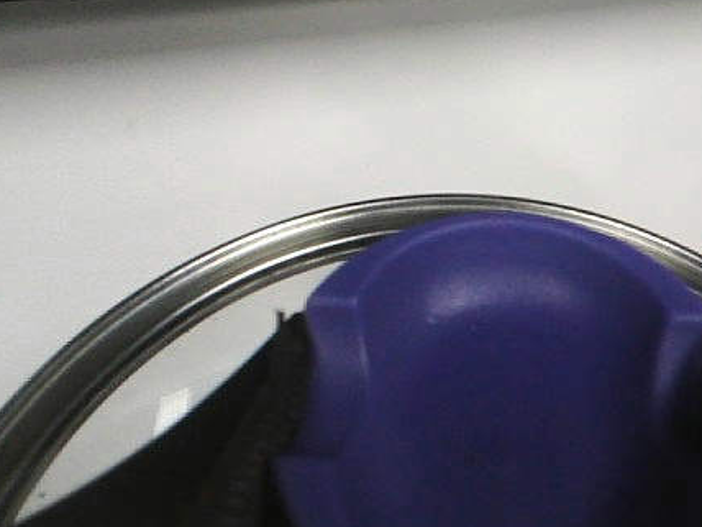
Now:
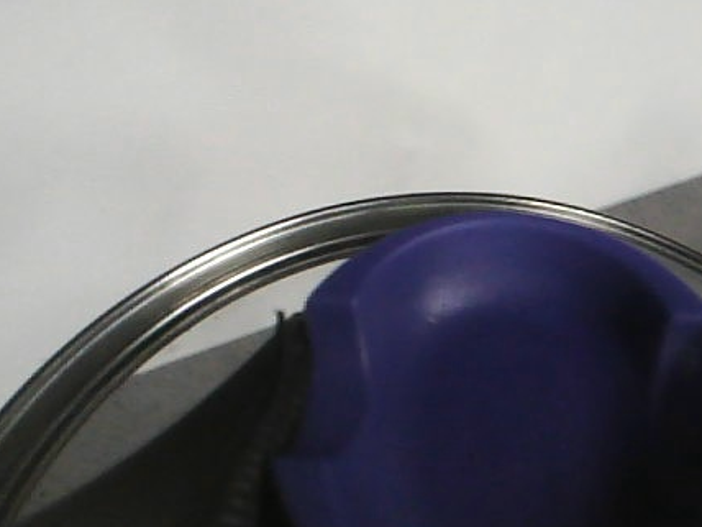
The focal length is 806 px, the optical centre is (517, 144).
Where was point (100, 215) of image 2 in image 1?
hidden
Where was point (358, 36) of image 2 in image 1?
[595, 140]
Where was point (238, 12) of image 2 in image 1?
[499, 119]
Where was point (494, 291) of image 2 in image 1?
moved
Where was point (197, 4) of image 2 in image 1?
[468, 112]
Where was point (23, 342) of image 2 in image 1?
hidden
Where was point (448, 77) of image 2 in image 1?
[673, 178]
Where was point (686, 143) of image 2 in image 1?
out of view
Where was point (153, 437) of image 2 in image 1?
on the gripper
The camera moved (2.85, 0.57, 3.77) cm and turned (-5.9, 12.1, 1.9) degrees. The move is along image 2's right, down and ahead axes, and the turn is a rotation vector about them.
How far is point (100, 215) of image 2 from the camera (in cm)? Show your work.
Same point in image 1: hidden, so can't triangulate
Depth ~ 38.3 cm
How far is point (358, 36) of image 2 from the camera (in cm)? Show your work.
Same point in image 1: (595, 140)
Lens distortion: small
Without the rotation = (595, 140) rotated by (5.9, -12.1, -1.9) degrees = (422, 57)
Parallax in x = 422 - 358 = 64 px
Pixels from centre = 422 - 517 = -95 px
Depth = (focal length * move right - pixels from centre * move ahead) / parallax = (806 * 2.85 - (-95) * 3.77) / 64 = (2297.1 - (-358.15)) / 64 = 2655.25 / 64 = 41.5 cm
